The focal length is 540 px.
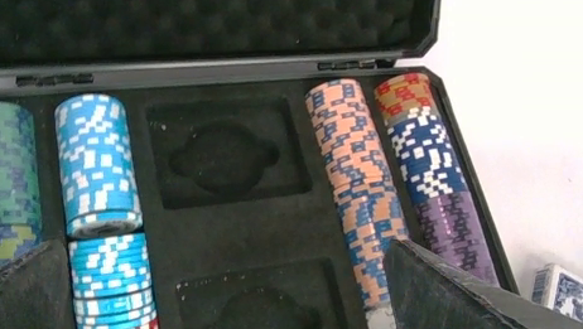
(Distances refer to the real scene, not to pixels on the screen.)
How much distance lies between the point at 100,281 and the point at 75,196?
0.156 feet

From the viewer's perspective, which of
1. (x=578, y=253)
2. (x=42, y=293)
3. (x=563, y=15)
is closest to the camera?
(x=42, y=293)

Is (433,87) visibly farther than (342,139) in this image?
Yes

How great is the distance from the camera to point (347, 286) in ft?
1.02

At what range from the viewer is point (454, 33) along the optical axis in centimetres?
50.0

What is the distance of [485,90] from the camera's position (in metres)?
0.48

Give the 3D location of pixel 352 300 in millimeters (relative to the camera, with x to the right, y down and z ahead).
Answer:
(34, 77, 309)

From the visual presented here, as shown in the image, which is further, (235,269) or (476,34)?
(476,34)

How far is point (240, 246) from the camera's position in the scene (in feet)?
0.98

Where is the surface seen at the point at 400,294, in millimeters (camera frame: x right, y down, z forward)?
(27, 33, 139)

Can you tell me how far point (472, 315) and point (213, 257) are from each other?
207 millimetres

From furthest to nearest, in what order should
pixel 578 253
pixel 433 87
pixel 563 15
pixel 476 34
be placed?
pixel 563 15, pixel 476 34, pixel 578 253, pixel 433 87

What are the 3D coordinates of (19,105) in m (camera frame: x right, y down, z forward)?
(-0.152, -0.033, 0.289)

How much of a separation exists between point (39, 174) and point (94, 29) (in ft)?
0.31

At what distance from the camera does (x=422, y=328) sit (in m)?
0.12

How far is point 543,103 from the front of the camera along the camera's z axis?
499 mm

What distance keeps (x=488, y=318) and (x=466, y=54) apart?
1.420 feet

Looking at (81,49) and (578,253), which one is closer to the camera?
(81,49)

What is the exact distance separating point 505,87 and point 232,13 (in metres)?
0.26

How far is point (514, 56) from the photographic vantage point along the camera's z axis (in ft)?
1.68

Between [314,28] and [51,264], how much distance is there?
0.28 meters

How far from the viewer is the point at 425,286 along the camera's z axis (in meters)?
0.12

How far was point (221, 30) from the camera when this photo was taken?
1.146ft
